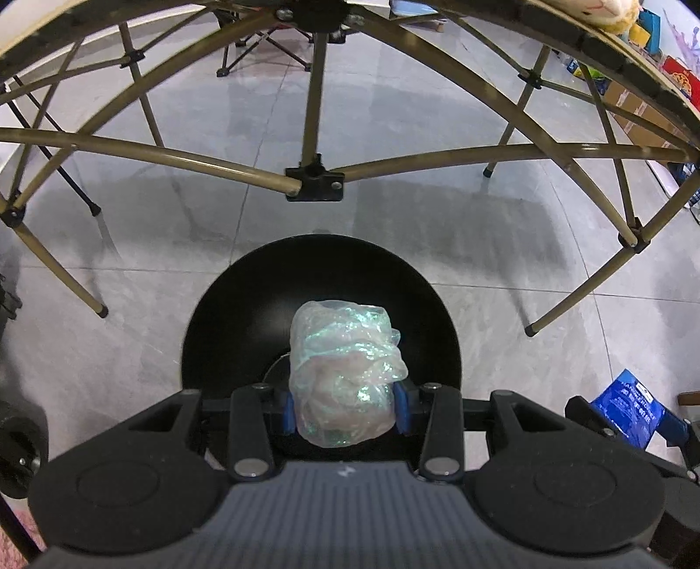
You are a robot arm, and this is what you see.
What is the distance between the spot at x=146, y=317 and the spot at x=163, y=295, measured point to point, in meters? about 0.053 meters
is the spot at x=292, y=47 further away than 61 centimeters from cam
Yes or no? yes
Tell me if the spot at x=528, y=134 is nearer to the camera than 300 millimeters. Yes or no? yes
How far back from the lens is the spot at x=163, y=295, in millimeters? about 535 millimeters
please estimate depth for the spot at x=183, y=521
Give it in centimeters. about 4.0 centimeters
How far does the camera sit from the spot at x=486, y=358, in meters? about 0.543 meters
